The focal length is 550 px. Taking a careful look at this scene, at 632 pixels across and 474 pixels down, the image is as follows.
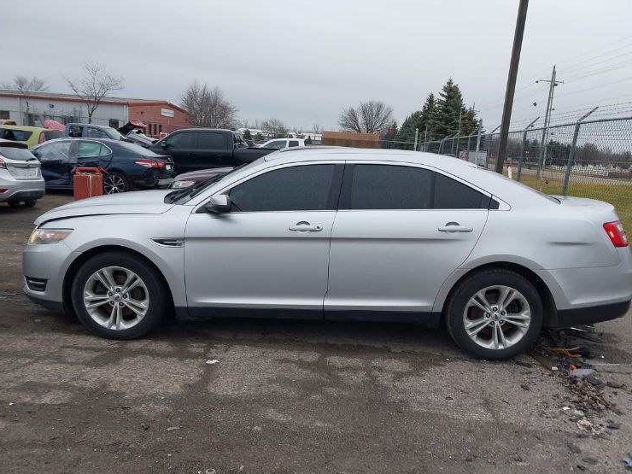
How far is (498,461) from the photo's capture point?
3124mm

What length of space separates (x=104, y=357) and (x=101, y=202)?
146 cm

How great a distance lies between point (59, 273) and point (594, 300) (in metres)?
4.39

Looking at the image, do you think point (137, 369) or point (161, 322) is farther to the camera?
point (161, 322)

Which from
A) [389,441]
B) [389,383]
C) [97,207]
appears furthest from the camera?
[97,207]

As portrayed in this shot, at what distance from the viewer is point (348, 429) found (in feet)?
11.1

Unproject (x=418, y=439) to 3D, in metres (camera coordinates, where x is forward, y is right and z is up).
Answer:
(3.31, 0.62, -1.23)

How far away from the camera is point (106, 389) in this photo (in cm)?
375

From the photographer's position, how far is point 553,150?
10.2 meters

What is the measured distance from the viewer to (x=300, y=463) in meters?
3.00

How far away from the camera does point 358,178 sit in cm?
457

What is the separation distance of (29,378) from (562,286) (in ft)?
13.3

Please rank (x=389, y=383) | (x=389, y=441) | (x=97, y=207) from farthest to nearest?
(x=97, y=207) > (x=389, y=383) > (x=389, y=441)

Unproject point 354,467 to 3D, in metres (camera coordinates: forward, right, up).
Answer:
(2.99, 0.21, -1.27)

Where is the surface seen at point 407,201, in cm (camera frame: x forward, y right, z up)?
(452, 76, 30)

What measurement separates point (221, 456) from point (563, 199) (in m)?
3.97

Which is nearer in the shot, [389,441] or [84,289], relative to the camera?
[389,441]

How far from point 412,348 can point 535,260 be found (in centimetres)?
126

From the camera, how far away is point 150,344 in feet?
15.0

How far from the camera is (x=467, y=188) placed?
4509mm

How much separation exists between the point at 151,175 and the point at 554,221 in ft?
35.8

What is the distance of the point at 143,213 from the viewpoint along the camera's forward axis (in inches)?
181

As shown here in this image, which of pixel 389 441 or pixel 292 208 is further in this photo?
pixel 292 208
